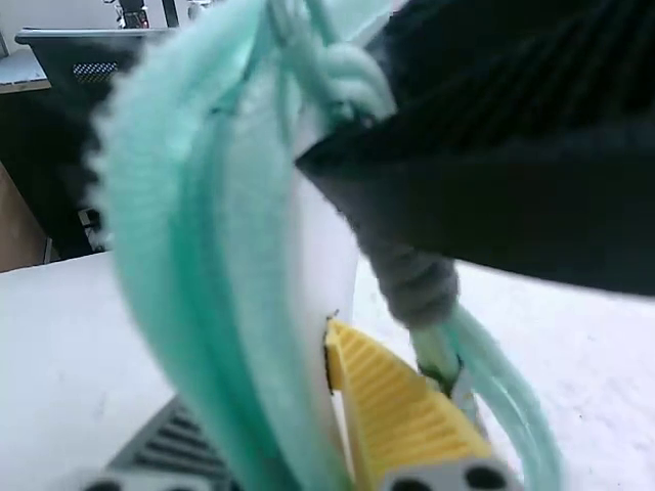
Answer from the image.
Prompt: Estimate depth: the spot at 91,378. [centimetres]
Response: 35.0 centimeters

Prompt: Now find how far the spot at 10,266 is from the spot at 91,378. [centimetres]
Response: 97.6 centimeters

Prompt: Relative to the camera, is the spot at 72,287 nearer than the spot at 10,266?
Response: Yes

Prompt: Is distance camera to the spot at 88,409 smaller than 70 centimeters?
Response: Yes

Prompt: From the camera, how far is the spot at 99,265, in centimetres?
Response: 50.0 centimeters

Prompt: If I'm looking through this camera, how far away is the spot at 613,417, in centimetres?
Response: 29.4 centimeters

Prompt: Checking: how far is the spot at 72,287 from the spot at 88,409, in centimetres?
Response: 18.3 centimeters

